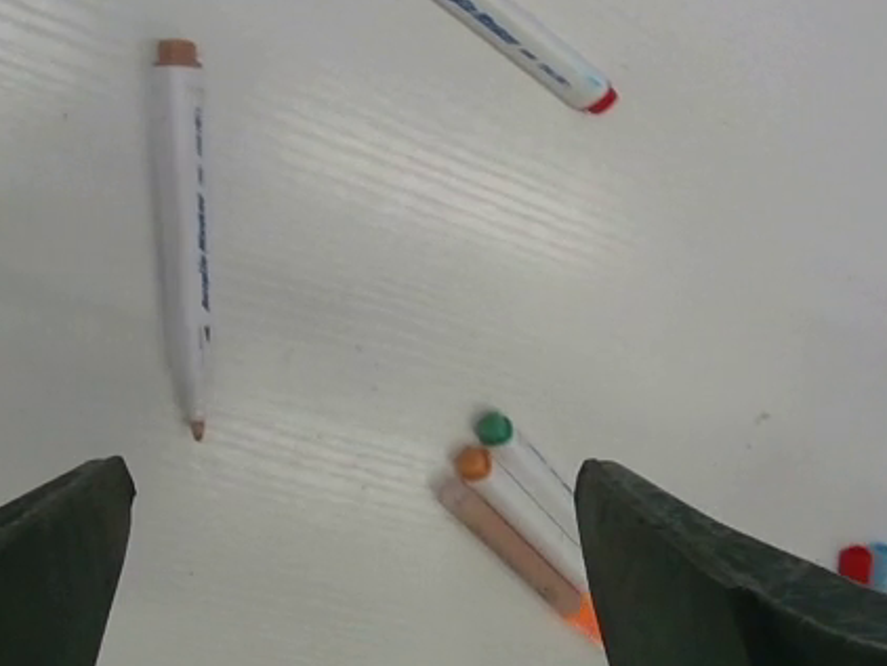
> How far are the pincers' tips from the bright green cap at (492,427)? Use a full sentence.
The straight-line distance between the gripper tips and the bright green cap at (492,427) is 14.2 cm.
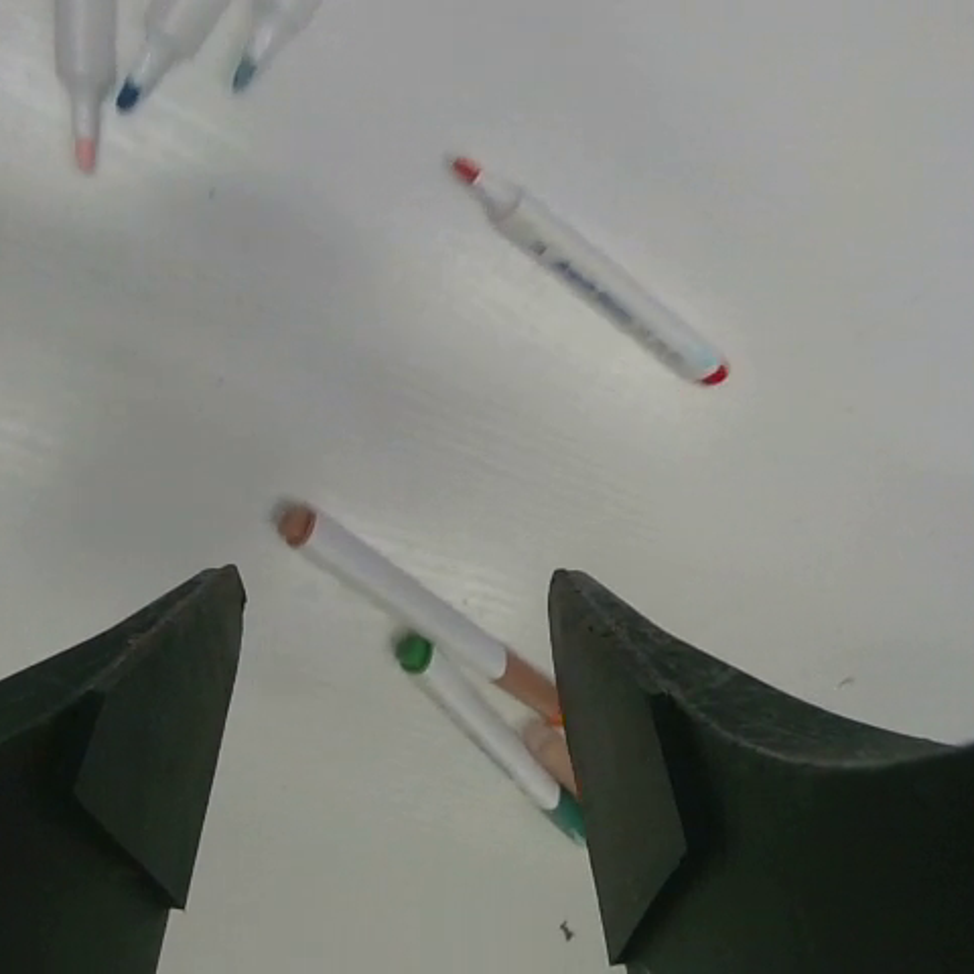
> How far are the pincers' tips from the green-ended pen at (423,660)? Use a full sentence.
The straight-line distance between the gripper tips and the green-ended pen at (423,660) is 12.2 cm.
